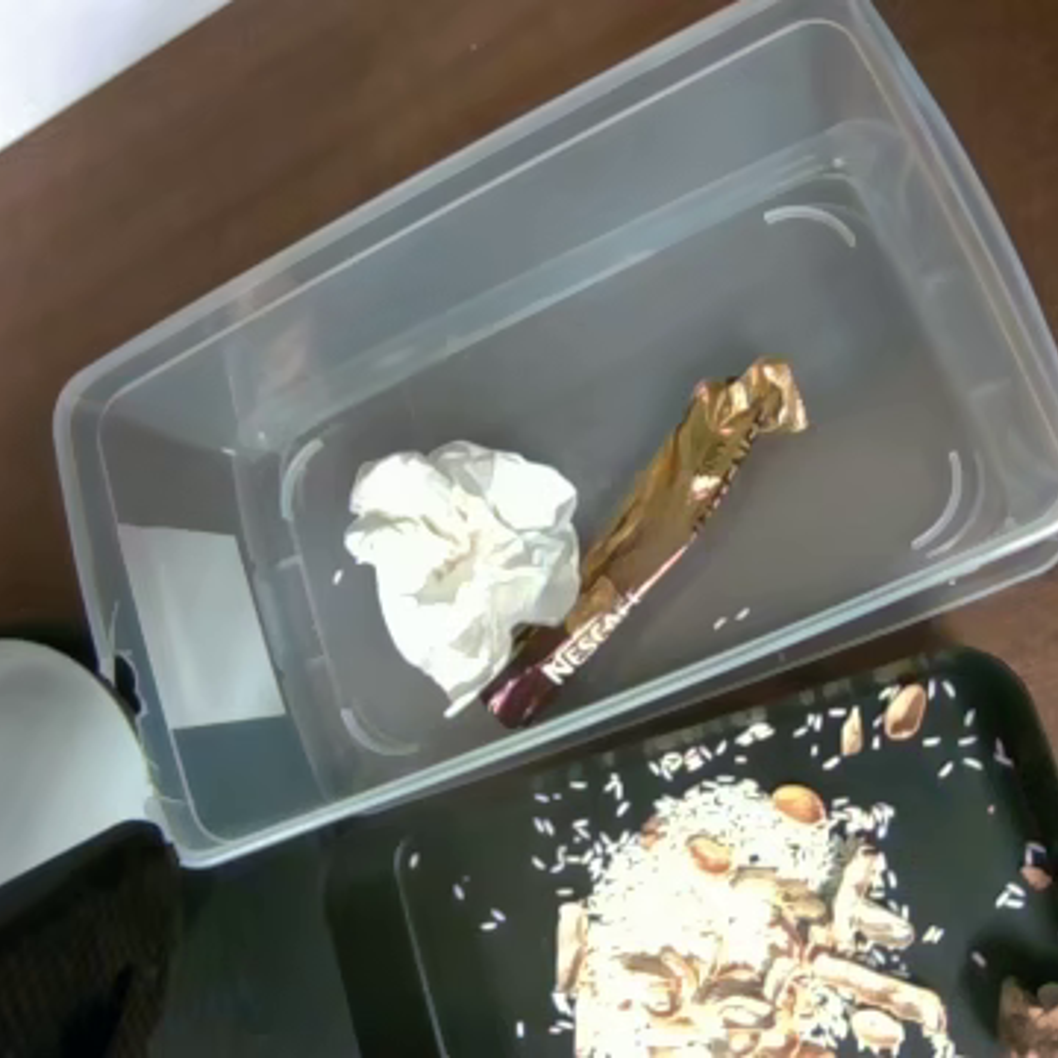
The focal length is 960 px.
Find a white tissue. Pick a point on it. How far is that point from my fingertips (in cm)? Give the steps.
Where the fingertips would meet: at (624, 877), depth ≈ 9.5 cm
White tissue: at (462, 533), depth ≈ 35.5 cm
Forward = object depth - fingertip depth = 35.5 - 9.5 = 26.0 cm
Right of the fingertips ≈ -6.0 cm
Down from the fingertips ≈ -3.2 cm
Straight-line distance = sqrt(forward^2 + right^2 + down^2) = sqrt(26.0^2 + (-6.0)^2 + (-3.2)^2) = 26.9 cm
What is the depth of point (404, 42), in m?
0.45
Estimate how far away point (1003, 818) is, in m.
0.34
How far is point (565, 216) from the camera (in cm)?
36.4
